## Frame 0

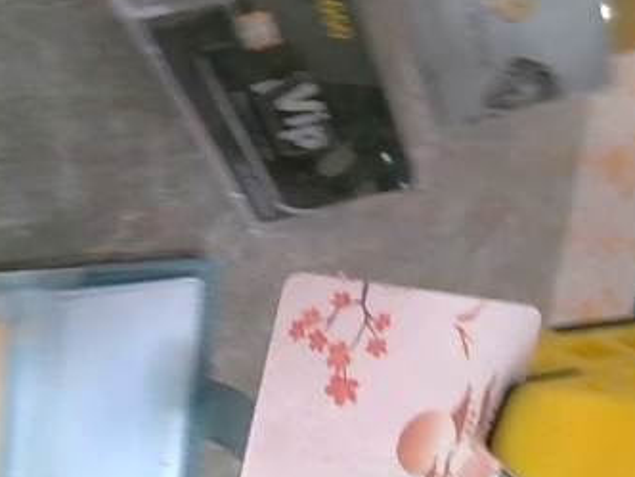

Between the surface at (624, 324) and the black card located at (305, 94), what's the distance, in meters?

0.102 m.

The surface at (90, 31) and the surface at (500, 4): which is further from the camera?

The surface at (500, 4).

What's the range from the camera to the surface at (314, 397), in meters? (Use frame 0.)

0.132 m.

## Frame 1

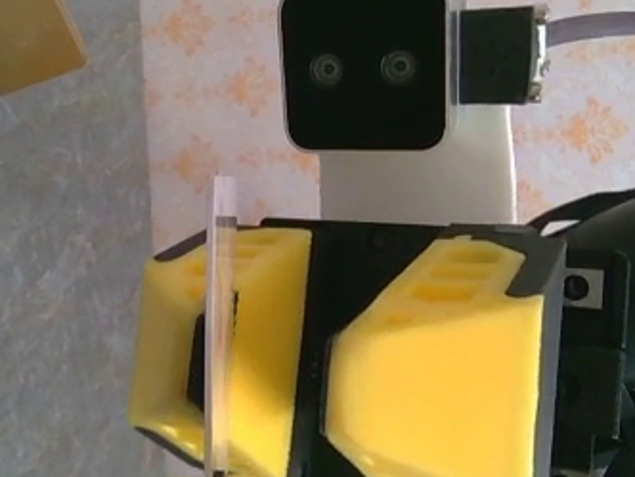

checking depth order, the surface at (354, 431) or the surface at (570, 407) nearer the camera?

The surface at (354, 431).

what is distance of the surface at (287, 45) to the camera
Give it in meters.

0.191 m.

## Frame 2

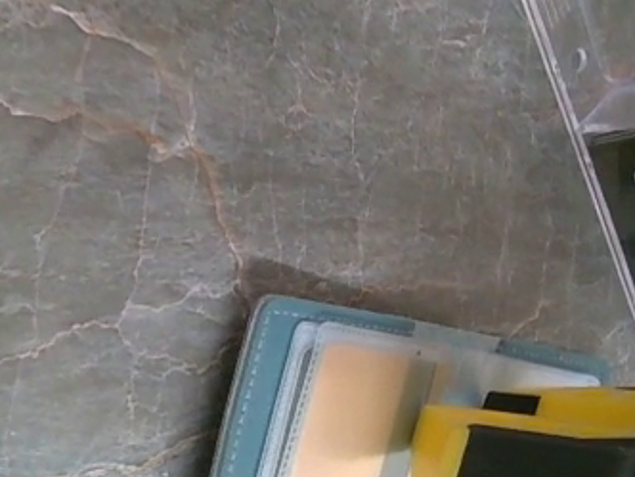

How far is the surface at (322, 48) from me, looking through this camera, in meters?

0.184 m.

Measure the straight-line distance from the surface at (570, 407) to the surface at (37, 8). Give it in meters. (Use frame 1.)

0.193 m.

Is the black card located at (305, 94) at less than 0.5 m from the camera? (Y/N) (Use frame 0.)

Y.

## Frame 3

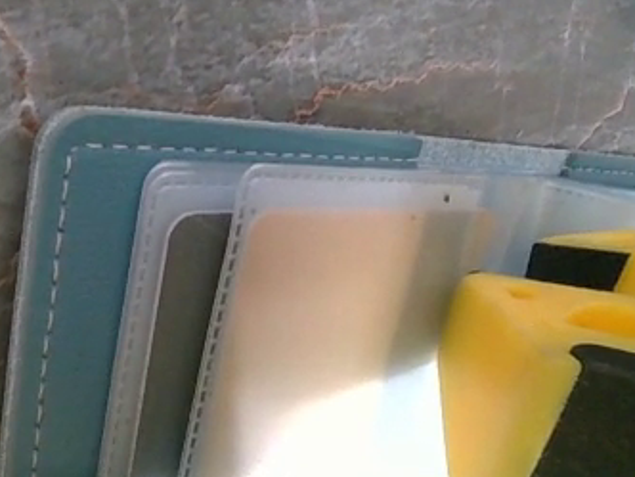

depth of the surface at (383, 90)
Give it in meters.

0.109 m.

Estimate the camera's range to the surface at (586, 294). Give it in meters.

0.110 m.

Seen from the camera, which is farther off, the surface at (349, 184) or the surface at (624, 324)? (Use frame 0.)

The surface at (349, 184).

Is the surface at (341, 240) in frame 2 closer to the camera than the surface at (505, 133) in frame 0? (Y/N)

Y.

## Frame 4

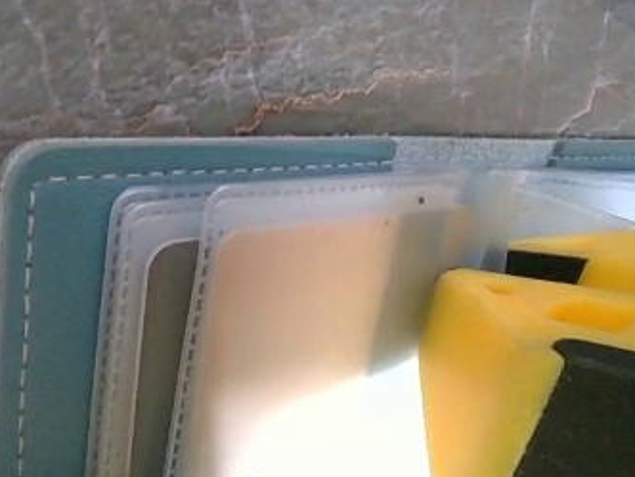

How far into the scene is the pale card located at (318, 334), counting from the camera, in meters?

0.111 m.

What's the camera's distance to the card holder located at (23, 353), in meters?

0.082 m.

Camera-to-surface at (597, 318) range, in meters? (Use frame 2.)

0.275 m.

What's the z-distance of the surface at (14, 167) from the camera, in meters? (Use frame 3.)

0.076 m.

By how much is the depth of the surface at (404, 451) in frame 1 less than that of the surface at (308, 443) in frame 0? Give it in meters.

0.022 m.

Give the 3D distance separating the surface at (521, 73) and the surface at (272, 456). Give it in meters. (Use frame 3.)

0.073 m.

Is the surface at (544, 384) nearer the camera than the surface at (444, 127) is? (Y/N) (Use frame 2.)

N.

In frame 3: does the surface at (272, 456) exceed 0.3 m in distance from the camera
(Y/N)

N.

